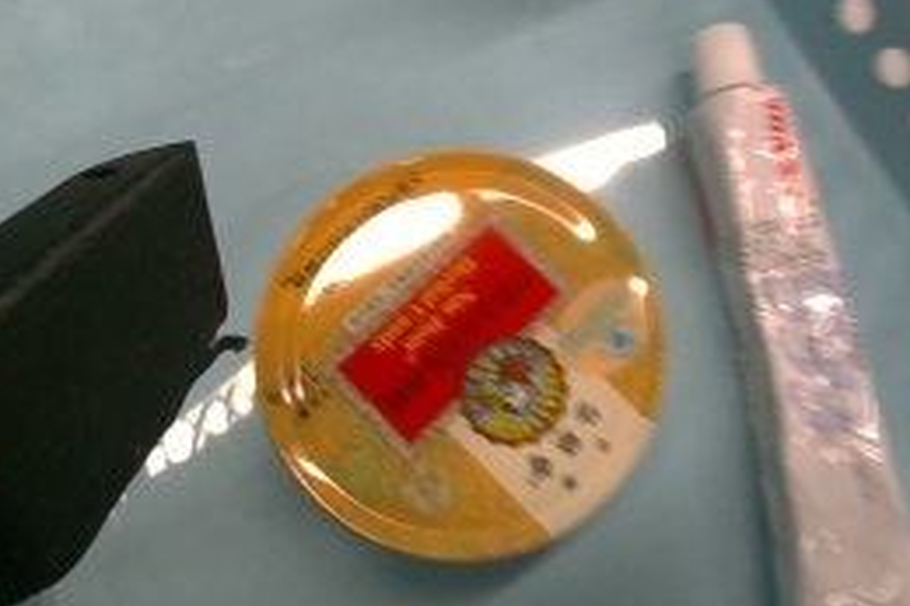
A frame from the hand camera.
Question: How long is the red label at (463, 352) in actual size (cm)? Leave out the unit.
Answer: 3.5

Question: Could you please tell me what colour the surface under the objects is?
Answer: Light blue

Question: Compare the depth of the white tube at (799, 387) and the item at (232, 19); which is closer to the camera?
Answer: white tube

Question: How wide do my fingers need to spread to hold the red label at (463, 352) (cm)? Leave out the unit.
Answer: 1.5

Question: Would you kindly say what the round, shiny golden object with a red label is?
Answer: A tin of herbal candy

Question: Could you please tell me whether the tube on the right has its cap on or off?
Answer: The tube has its cap on.

